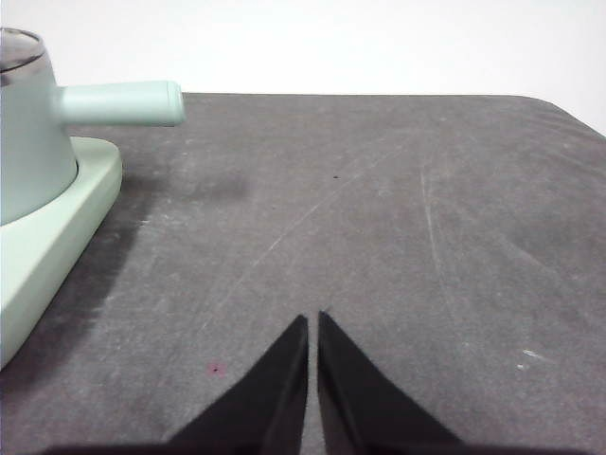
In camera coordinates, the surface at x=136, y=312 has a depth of 29 centimeters.
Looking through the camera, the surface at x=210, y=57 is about 66 centimeters away.
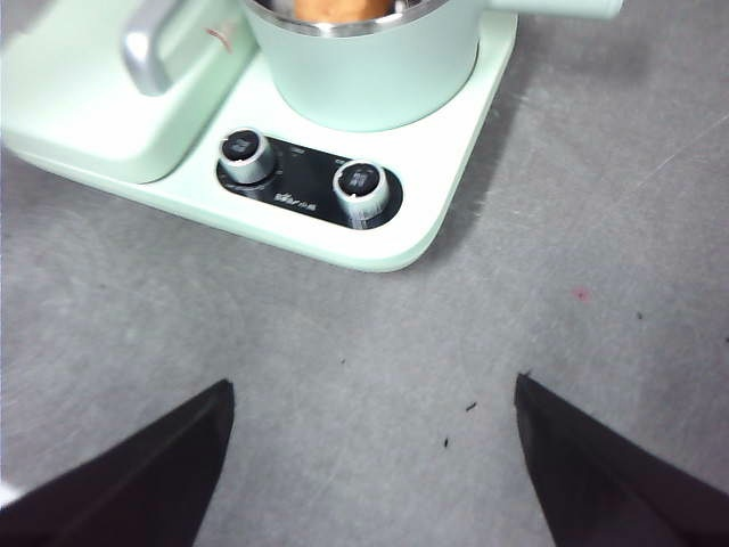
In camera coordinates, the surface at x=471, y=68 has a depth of 36 centimeters.
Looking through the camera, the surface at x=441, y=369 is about 33 centimeters away.
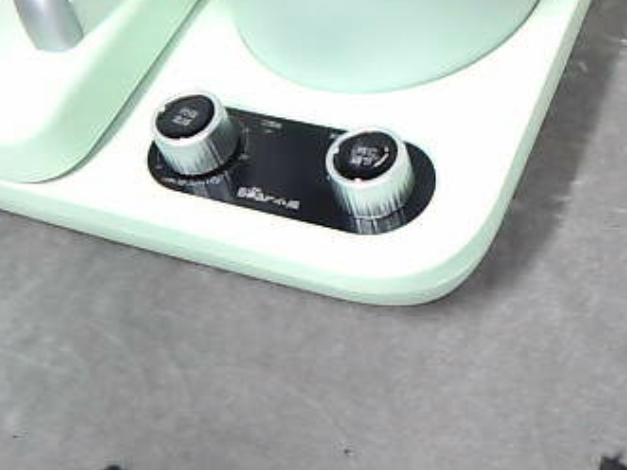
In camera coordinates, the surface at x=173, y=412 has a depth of 38 centimeters.
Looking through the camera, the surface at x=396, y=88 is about 38 centimeters away.
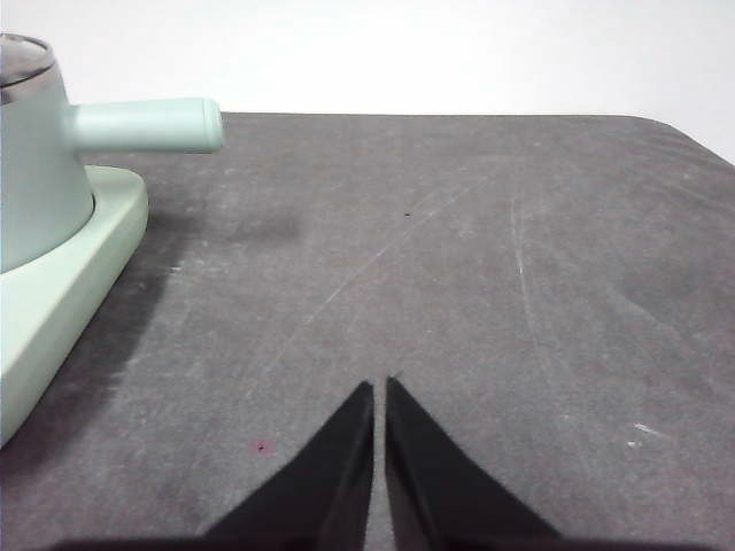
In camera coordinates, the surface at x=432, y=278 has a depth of 38 centimeters.
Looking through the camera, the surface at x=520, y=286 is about 37 centimeters away.
